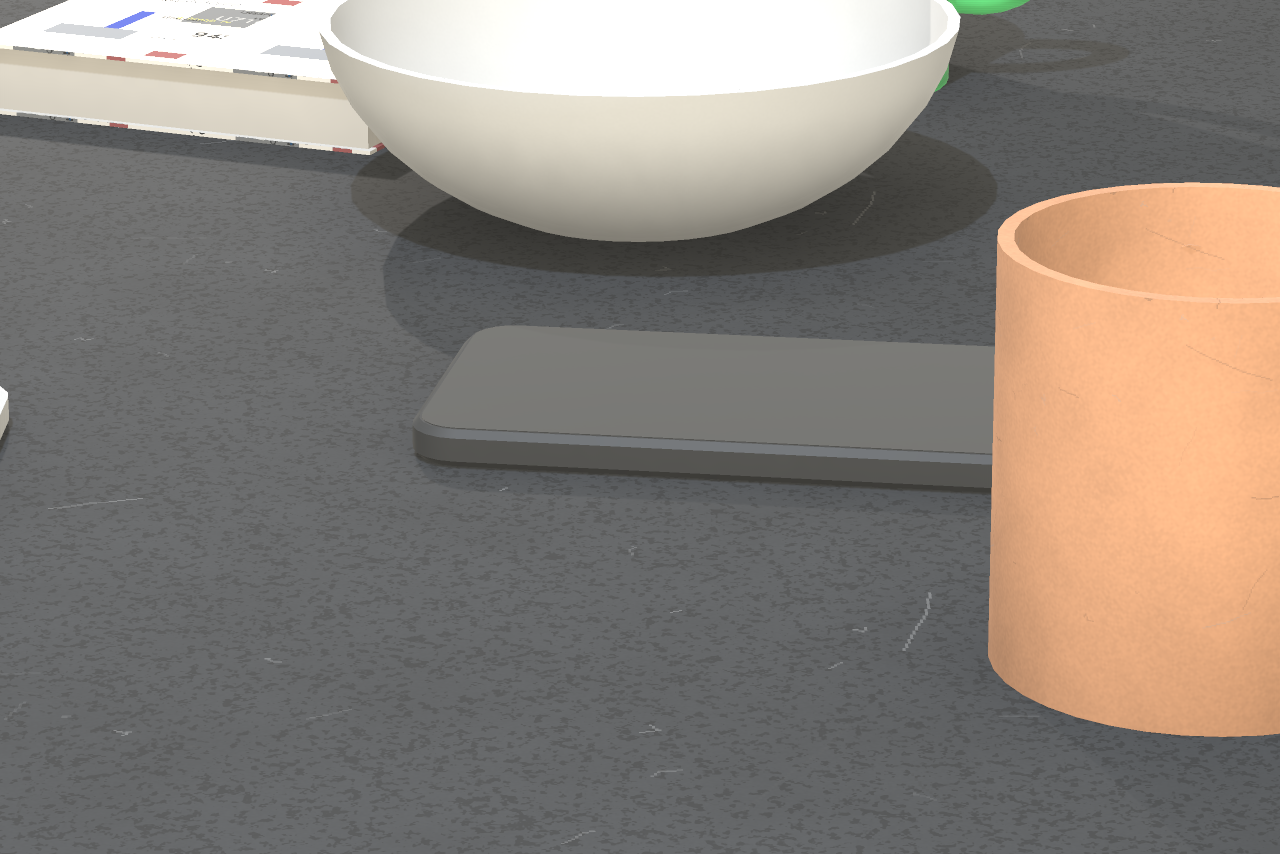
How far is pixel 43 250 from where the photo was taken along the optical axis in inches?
42.10

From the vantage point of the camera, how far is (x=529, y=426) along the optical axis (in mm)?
915

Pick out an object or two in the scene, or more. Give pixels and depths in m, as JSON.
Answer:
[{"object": "mug", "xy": [1140, 457], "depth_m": 0.764}]

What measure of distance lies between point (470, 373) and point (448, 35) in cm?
21.5

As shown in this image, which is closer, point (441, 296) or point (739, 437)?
point (739, 437)

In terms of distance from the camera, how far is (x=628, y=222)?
105.3 cm

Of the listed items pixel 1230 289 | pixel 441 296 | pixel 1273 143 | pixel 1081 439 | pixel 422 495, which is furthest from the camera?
pixel 1273 143

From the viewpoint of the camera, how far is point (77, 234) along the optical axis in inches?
42.61

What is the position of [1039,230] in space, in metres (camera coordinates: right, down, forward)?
(0.073, -0.036, 0.809)

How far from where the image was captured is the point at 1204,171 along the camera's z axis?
44.63 inches

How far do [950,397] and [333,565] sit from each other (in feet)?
0.48

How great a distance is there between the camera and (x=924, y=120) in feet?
3.88

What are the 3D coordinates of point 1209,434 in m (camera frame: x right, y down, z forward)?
(0.098, 0.001, 0.760)

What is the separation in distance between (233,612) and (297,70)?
1.138 ft

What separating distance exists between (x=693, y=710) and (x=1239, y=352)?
0.385 feet

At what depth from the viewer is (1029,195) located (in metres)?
1.11

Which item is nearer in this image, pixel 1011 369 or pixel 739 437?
pixel 1011 369

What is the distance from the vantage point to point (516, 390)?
3.077 feet
